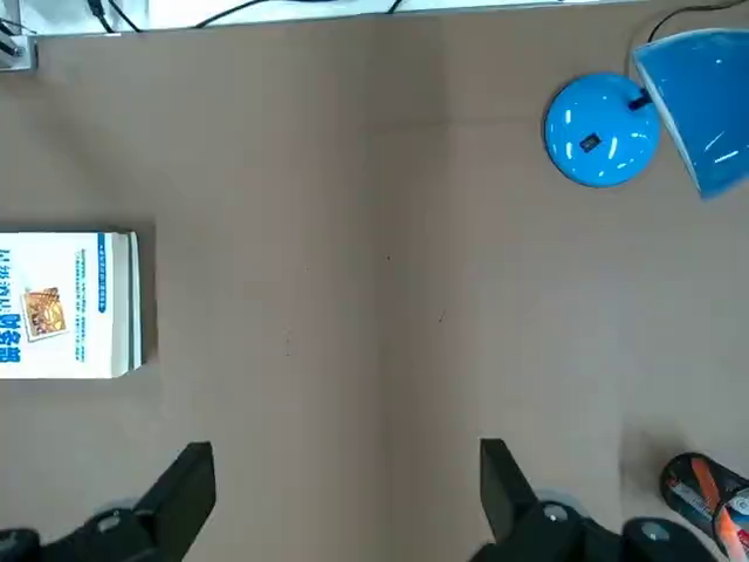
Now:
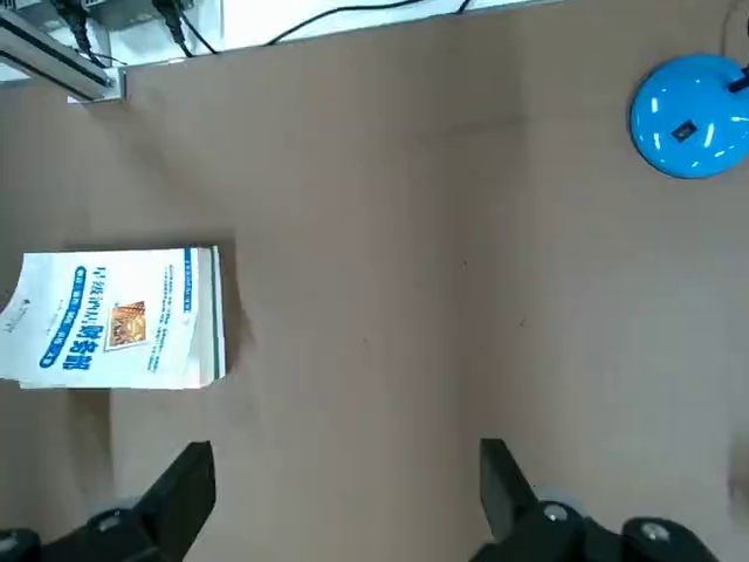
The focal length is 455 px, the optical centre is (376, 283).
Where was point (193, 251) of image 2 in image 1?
[108, 235]
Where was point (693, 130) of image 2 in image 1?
[597, 142]
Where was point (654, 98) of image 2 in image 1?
[568, 111]
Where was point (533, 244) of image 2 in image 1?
[452, 242]
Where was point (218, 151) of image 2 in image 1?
[139, 134]
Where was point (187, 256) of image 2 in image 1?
[101, 241]
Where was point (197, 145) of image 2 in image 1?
[117, 127]
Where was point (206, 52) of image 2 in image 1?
[128, 29]
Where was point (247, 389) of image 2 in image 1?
[164, 380]
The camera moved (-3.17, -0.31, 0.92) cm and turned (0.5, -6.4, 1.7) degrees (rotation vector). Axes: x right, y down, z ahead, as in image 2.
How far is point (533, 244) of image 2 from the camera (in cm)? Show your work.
Same point in image 1: (452, 242)
Lens distortion: small
With the camera's turn undone = (452, 242) rotated by (-0.5, 6.4, -1.7) degrees = (504, 242)
Parallax in x = 504 - 533 = -29 px
Pixels from centre = 504 - 376 = 128 px
Depth = (focal length * move right - pixels from centre * move ahead) / parallax = (455 * (-3.17) - 128 * 0.92) / (-29) = (-1442.35 - 117.76) / (-29) = -1560.11 / (-29) = 53.8 cm
